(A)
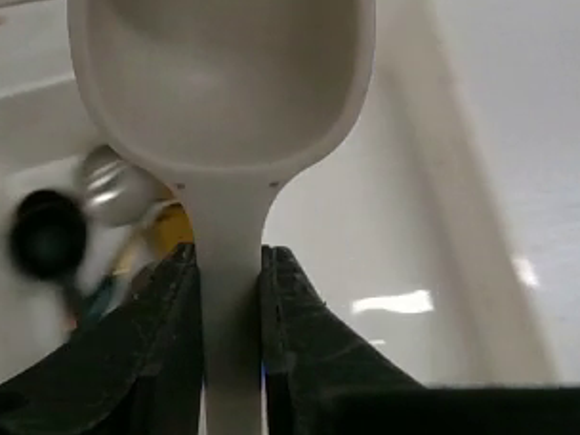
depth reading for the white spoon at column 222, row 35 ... 0.132 m
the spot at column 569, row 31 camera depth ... 0.495 m
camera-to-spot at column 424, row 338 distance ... 0.450 m
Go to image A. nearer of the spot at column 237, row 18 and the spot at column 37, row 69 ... the spot at column 237, row 18
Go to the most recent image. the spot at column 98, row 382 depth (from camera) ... 0.081 m
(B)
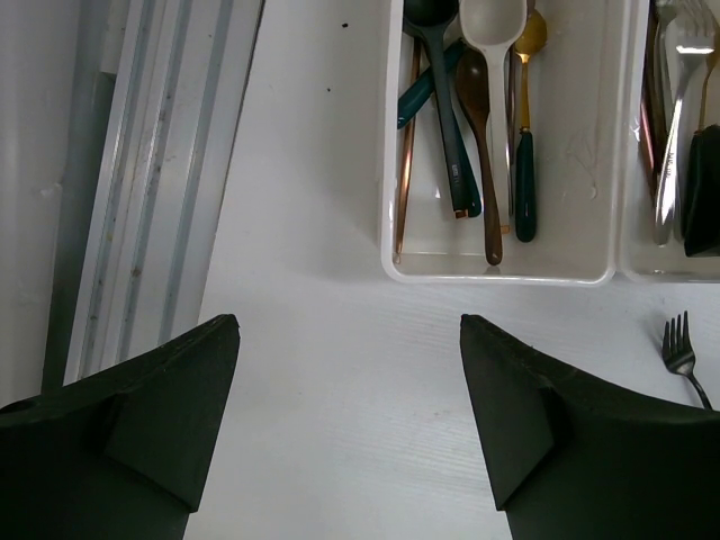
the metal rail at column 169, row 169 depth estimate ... 0.342 m
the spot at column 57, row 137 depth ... 0.362 m
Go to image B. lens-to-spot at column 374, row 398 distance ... 0.350 m
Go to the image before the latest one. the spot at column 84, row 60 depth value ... 0.123 m
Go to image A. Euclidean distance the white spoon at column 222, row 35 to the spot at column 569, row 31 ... 0.423 m
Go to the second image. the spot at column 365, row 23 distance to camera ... 0.327 m
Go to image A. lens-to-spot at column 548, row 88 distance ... 0.486 m
